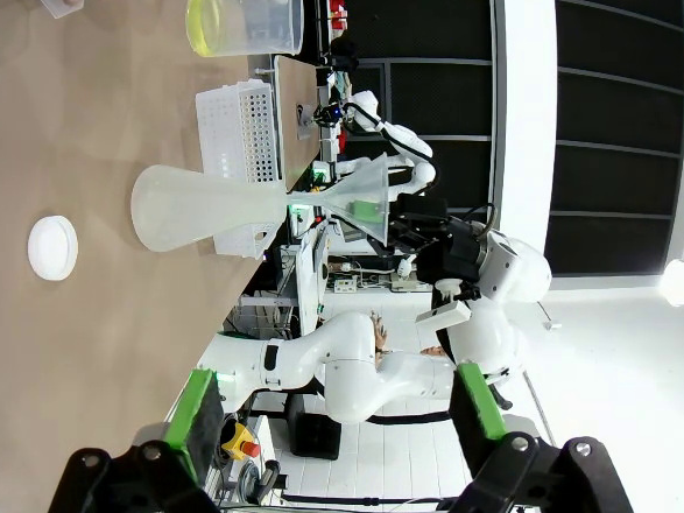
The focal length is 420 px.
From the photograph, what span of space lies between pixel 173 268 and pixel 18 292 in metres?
0.281

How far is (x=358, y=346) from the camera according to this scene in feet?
2.891

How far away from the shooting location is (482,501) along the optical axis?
0.078 metres

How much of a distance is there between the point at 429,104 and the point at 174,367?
14.307 feet

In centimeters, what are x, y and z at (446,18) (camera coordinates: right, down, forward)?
(111.0, -251.0, 386.4)

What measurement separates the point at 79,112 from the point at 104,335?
0.216m

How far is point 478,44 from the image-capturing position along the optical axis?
3.955 metres

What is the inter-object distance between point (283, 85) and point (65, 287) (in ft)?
5.204

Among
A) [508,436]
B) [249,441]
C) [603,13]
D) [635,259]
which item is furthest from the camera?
[635,259]

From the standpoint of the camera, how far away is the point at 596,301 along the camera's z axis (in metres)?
4.677

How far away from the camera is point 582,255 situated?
4855mm

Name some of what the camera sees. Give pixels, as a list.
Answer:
- solution [204,20]
- translucent beaker [252,15]

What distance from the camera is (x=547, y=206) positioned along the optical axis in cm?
448.7

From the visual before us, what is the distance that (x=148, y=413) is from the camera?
0.440 m

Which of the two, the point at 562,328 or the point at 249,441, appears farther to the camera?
the point at 562,328

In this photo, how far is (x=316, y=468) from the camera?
2.863 m

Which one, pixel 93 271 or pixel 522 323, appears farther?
pixel 522 323

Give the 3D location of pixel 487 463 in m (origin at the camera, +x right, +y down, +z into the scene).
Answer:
(0.035, 0.049, 0.089)
